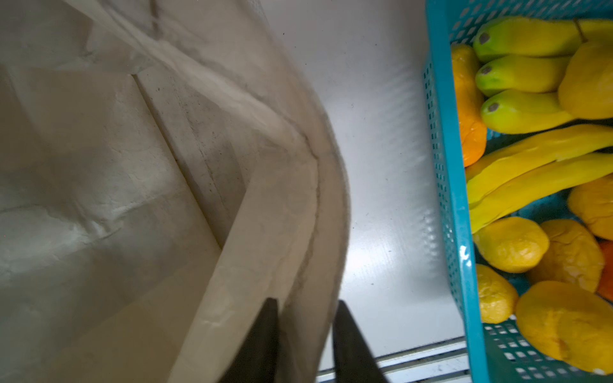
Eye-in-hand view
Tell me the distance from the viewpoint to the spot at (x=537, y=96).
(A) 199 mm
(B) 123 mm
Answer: A
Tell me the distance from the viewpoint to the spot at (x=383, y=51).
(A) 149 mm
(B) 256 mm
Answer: B
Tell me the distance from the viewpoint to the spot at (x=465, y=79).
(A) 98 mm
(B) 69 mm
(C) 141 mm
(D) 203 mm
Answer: D
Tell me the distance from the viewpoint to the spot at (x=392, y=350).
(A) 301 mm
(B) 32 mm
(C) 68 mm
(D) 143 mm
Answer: A
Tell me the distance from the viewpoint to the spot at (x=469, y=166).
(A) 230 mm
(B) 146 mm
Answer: A
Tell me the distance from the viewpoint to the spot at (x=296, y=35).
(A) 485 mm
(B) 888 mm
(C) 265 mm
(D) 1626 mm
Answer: C
